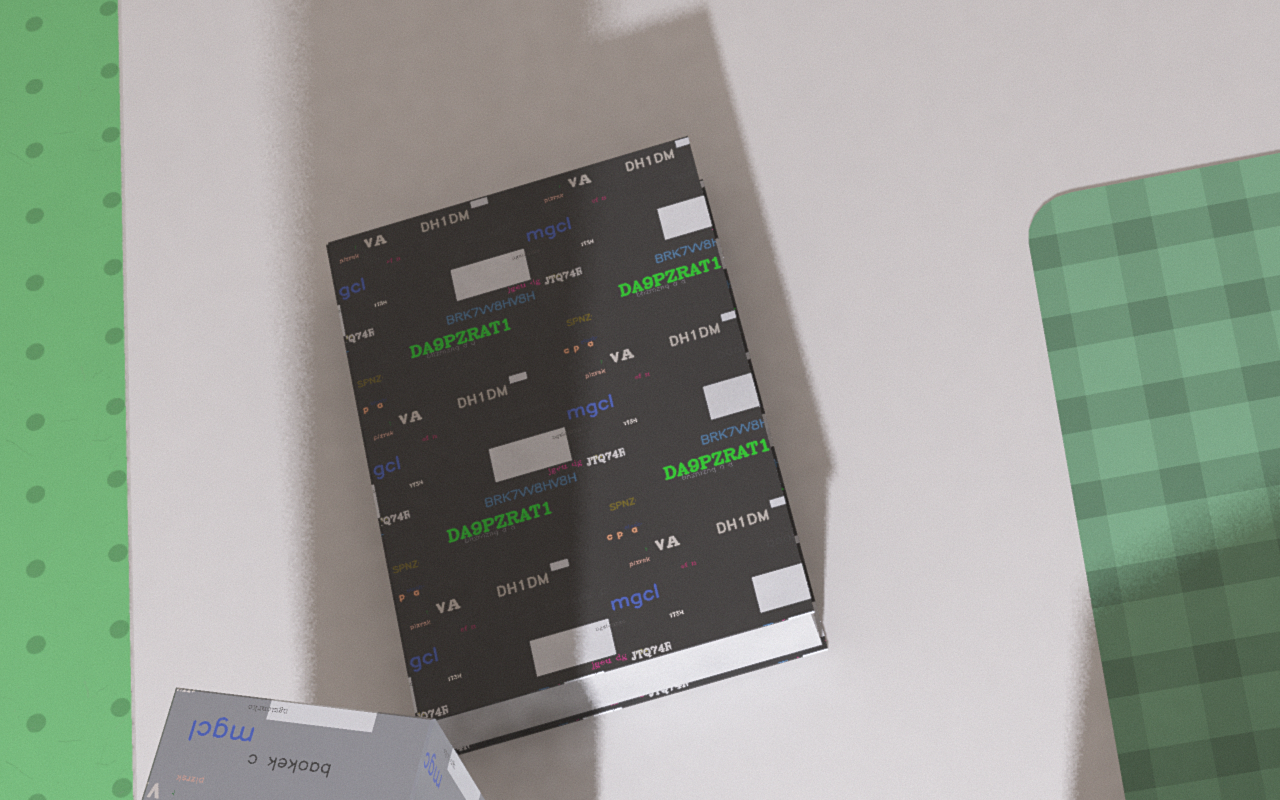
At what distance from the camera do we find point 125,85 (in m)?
1.25

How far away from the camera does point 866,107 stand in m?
1.18

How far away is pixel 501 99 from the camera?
1.21m

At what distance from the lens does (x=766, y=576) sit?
1066mm

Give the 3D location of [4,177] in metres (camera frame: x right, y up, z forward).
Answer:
(-0.408, 0.143, 2.214)

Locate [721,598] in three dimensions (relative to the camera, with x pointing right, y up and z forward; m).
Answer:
(0.025, -0.061, 1.065)

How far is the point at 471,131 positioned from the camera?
3.969ft

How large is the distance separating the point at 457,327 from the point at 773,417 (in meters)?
0.11

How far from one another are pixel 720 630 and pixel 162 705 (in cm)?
19.1

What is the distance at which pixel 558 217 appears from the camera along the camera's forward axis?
1150 millimetres

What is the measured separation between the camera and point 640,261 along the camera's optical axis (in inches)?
44.66

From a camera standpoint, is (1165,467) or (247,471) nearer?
(1165,467)

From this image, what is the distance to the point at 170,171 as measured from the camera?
1229mm

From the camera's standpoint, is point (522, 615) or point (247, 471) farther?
point (247, 471)

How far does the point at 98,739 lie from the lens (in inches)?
78.40

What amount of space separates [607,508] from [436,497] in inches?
2.25

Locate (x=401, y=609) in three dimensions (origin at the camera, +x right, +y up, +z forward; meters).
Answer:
(-0.075, -0.066, 1.087)

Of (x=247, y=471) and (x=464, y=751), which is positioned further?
(x=247, y=471)

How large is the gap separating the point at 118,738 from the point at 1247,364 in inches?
40.91

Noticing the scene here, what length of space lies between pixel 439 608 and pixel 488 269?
0.12 m

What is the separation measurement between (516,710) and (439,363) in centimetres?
12.5
